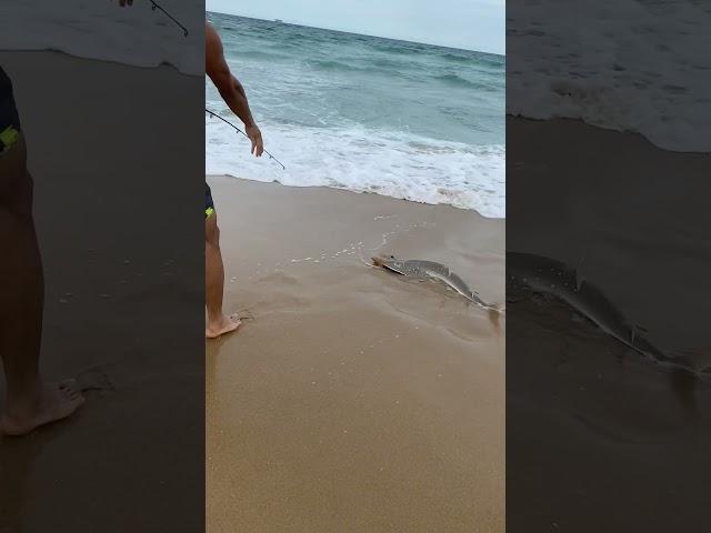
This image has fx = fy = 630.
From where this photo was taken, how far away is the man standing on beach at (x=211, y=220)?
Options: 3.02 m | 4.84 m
3.02 m
